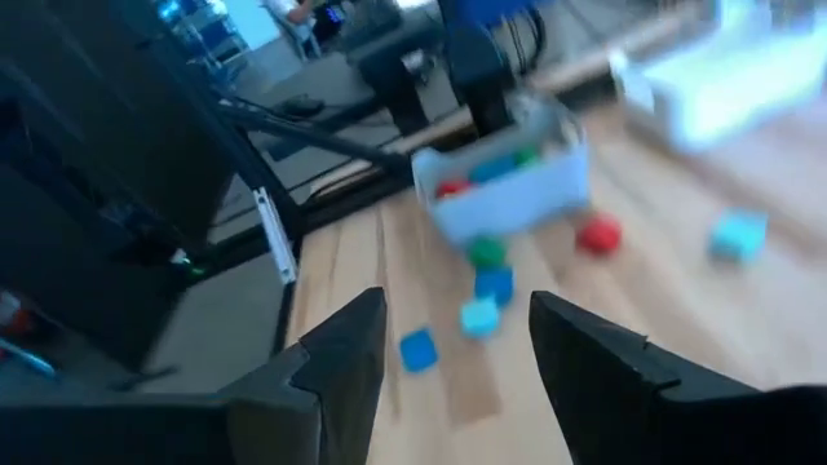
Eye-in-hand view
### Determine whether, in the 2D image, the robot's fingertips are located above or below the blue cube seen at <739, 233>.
below

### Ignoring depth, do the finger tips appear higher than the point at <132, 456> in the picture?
yes

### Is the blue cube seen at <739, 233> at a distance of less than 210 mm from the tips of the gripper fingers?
no

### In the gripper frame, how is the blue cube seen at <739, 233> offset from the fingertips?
right by 262 mm / down by 67 mm / forward by 237 mm

